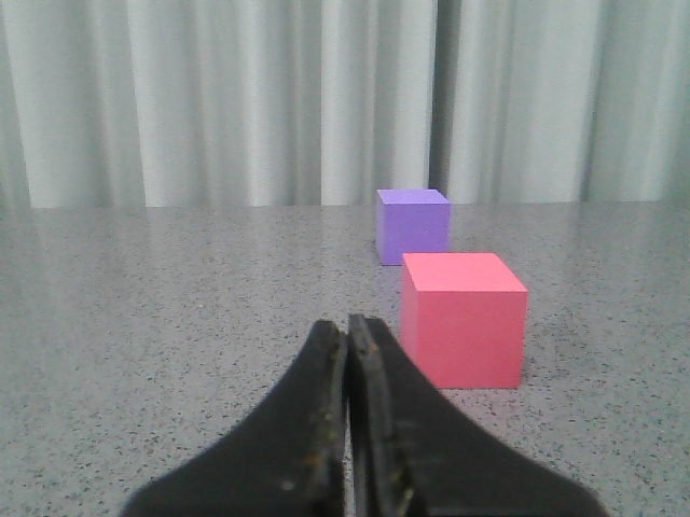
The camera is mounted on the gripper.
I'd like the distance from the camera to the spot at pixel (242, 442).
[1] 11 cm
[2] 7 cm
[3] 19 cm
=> [2]
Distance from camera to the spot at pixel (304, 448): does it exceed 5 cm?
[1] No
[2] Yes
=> [2]
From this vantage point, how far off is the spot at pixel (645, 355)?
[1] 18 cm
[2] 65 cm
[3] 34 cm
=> [3]
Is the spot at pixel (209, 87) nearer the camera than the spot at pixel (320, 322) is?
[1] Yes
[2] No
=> [2]
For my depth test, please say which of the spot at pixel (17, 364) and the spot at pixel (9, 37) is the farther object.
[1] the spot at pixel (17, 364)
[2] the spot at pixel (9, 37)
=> [2]
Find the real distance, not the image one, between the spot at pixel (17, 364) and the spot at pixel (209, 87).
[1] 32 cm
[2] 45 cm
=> [2]
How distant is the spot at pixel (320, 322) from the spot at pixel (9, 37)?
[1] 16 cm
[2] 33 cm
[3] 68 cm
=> [3]
